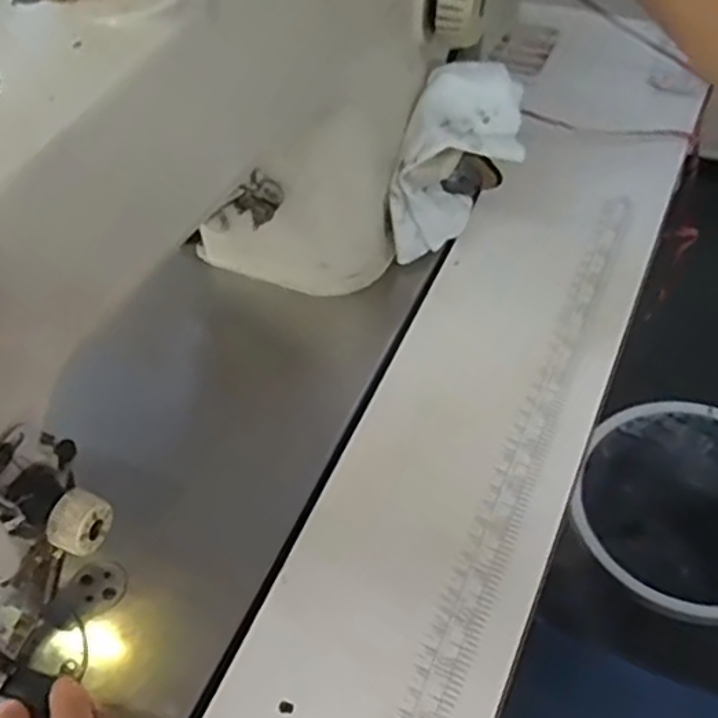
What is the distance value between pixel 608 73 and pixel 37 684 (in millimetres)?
547

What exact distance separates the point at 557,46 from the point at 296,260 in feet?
0.953

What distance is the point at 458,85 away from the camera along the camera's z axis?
452 millimetres

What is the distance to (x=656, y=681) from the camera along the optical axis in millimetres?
530

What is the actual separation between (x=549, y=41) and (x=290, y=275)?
30.4cm

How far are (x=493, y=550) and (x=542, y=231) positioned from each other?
219mm

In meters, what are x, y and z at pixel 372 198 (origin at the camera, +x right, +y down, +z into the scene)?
(0.006, -0.088, 0.467)

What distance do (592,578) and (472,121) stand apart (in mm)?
710

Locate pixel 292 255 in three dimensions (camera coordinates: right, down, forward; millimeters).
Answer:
(-40, -57, 469)

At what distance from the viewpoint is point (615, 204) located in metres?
0.528

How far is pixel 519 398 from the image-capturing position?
439 mm

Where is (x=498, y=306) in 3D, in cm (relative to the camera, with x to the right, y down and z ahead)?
(7.9, -2.8, 47.9)

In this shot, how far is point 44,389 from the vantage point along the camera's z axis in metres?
0.255

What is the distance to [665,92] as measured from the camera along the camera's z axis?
598 millimetres

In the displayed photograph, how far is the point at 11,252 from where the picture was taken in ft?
0.758

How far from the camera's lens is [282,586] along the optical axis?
37.0 cm

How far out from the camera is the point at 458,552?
15.02 inches
